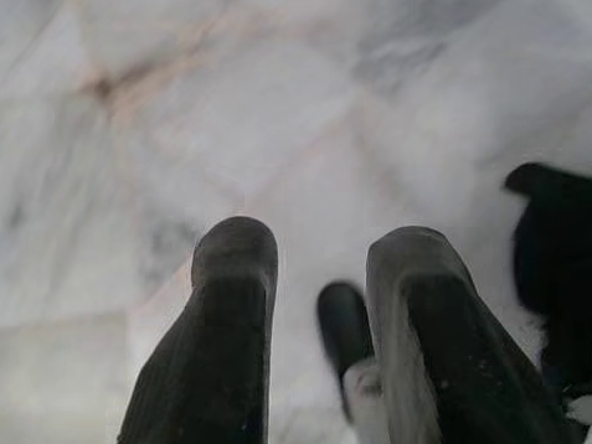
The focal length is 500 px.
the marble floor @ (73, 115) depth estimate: 26.2in
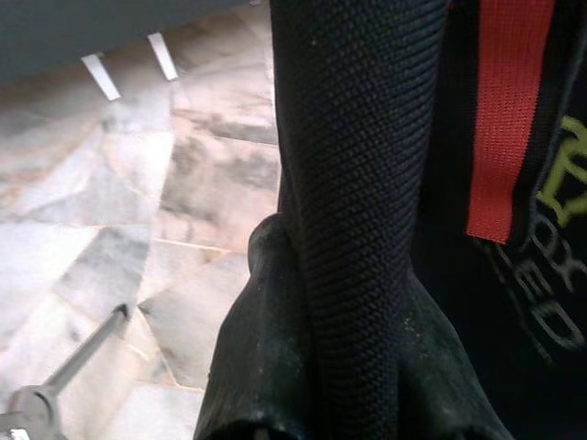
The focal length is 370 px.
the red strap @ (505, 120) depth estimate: 3.7in
